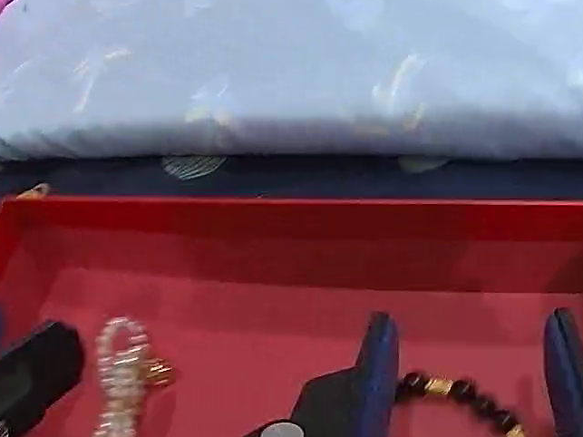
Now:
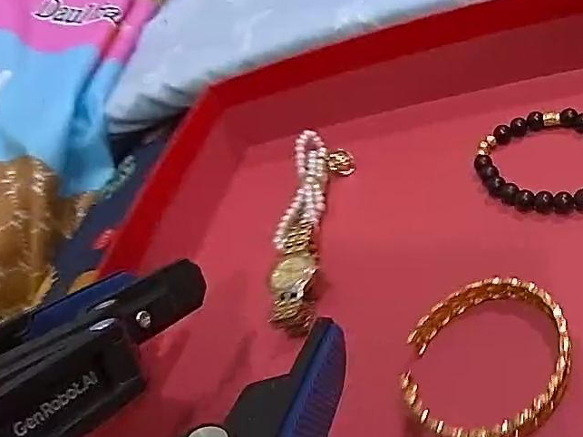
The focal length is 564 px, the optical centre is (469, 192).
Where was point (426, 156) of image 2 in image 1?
[275, 398]
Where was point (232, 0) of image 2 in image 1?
[95, 5]
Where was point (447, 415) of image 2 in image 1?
out of view
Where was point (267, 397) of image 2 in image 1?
on the gripper
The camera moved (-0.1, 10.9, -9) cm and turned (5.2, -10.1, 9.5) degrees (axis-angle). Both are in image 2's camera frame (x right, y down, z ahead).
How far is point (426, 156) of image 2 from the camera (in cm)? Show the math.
In image 1: (275, 398)
Lens distortion: too large to triangulate
Estimated depth ~ 26.4 cm
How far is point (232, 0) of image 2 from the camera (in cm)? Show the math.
In image 1: (95, 5)
Lens distortion: too large to triangulate
Estimated depth ~ 43.6 cm
